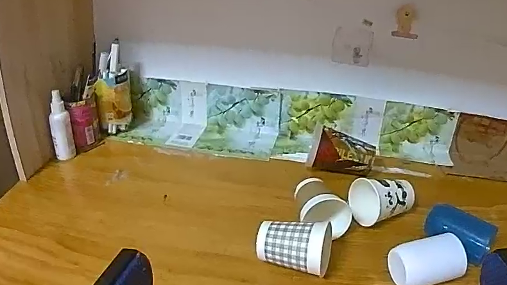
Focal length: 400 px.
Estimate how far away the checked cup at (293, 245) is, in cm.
49.2
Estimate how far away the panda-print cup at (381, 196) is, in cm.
59.0
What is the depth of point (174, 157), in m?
0.702
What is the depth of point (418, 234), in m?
0.576
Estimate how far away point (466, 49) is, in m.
0.713
